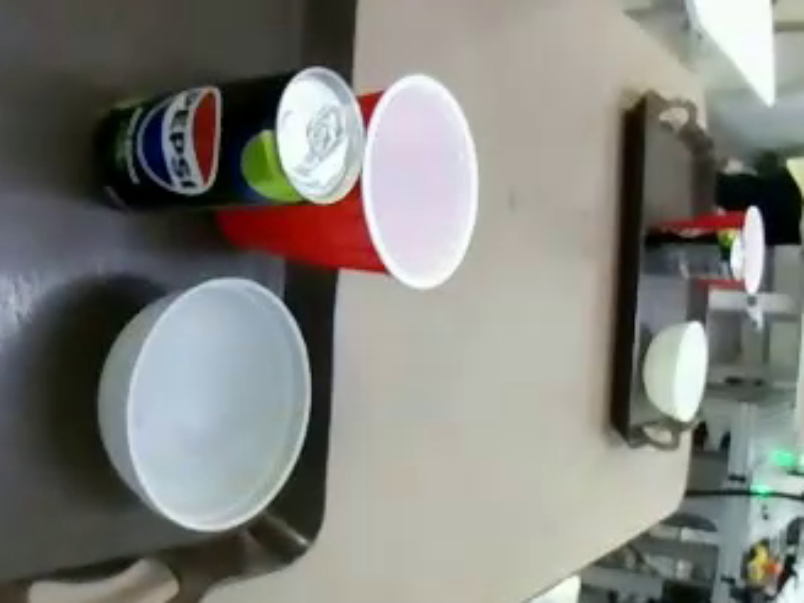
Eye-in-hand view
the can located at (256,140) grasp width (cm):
5
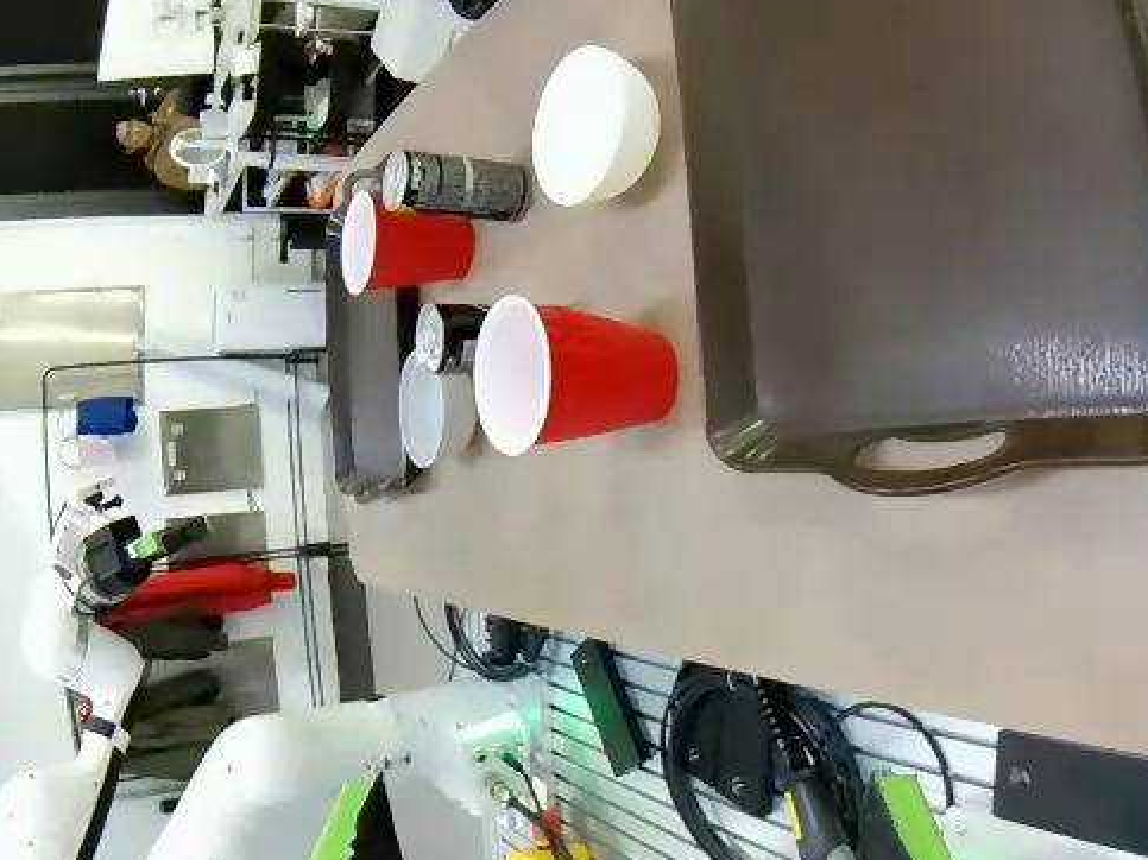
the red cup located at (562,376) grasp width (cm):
8
